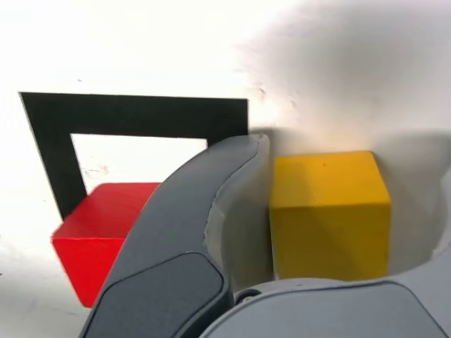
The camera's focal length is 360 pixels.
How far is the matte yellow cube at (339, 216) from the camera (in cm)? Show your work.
Real size ≈ 4.0 cm
Edges: (270, 216), (390, 216)
Apparent size = 390 - 270 = 120 px
Distance = focal length × real size / apparent size = 360 × 4.0 / 120 = 12.0 cm
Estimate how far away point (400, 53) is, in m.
0.127
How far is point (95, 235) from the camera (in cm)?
13.6
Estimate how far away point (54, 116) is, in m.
0.152
